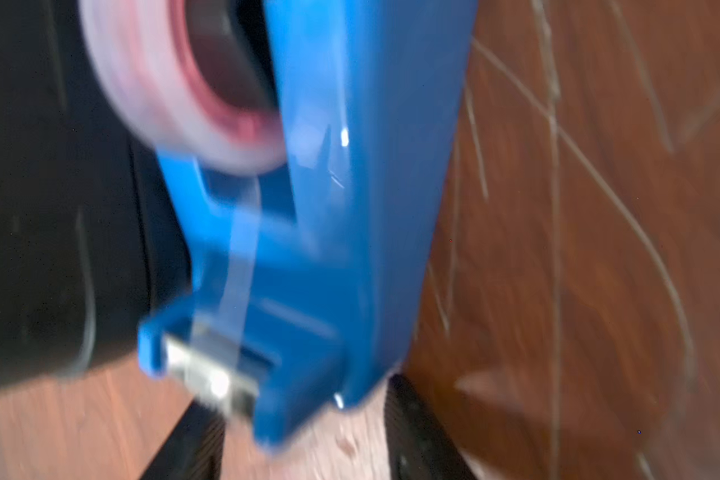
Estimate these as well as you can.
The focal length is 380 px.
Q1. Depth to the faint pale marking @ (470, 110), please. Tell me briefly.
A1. 8.0 cm or so.

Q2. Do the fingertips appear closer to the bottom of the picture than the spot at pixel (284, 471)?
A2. No.

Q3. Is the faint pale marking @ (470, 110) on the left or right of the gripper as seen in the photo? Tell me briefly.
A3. I'm going with right.

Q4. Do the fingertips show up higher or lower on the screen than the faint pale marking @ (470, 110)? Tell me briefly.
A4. The fingertips are lower in the 2D image.

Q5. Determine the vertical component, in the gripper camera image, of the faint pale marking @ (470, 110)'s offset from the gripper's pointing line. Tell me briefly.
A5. Jog 6.6 cm up.

